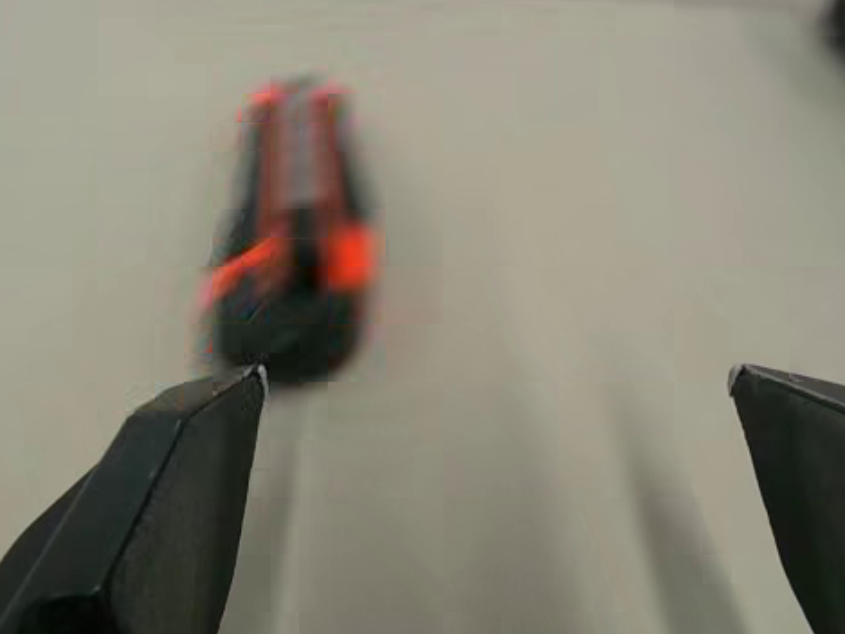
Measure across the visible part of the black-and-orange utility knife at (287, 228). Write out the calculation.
True size ~ 3.9 cm
Edges: (230, 216), (383, 250)
Size in the image = sqrt((383 - 230)**2 + (250 - 216)**2) = 157 px
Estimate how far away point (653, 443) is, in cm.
14.8
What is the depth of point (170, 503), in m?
0.069
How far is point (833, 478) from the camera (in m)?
0.078
